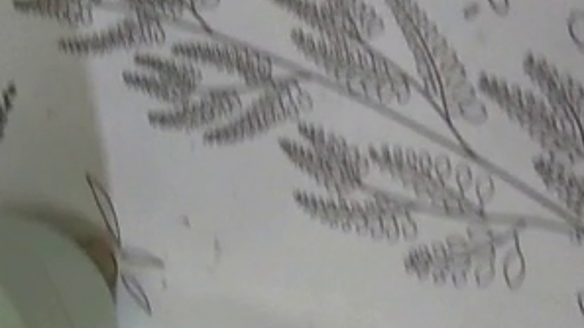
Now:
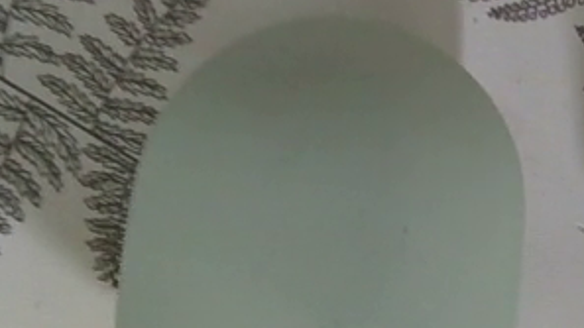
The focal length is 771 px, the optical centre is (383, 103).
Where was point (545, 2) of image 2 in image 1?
[250, 124]
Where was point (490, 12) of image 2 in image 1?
[205, 139]
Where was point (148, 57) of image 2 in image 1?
out of view
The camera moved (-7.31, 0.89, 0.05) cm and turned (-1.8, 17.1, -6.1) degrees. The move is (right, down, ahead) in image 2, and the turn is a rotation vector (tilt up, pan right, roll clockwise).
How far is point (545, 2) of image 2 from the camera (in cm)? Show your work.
Same point in image 1: (250, 124)
Lens distortion: small
Corrected for the turn = (250, 124) rotated by (1.8, -17.1, 6.1) degrees = (-8, 72)
Shift in x = -8 - 545 = -553 px
Pixels from centre = -8 - 383 = -391 px
Depth = (focal length · move right - pixels from centre · move ahead) / shift = (771 · (-7.31) - (-391) · 0.05) / (-553) = (-5636.01 - (-19.55)) / (-553) = -5616.46 / (-553) = 10.2 cm
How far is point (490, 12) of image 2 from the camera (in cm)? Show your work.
Same point in image 1: (205, 139)
Lens distortion: small
Corrected for the turn = (205, 139) rotated by (1.8, -17.1, 6.1) degrees = (-65, 83)
Shift in x = -65 - 490 = -555 px
Pixels from centre = -65 - 383 = -448 px
Depth = (focal length · move right - pixels from centre · move ahead) / shift = (771 · (-7.31) - (-448) · 0.05) / (-555) = (-5636.01 - (-22.4)) / (-555) = -5613.61 / (-555) = 10.1 cm
